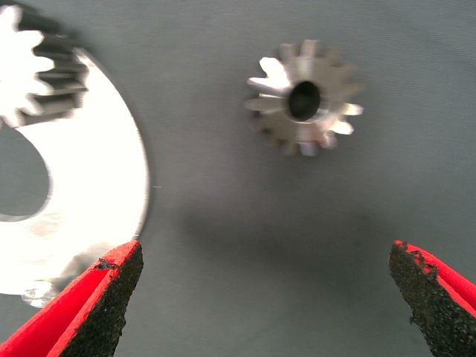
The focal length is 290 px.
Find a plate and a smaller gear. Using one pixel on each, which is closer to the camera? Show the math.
Plate: pixel (89, 193), depth ≈ 13.2 cm
Smaller gear: pixel (304, 98), depth ≈ 10.8 cm
Comparison: 10.8 < 13.2
Closer to the camera: smaller gear
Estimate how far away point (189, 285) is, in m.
0.16
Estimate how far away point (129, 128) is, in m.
0.12
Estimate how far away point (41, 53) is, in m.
0.10
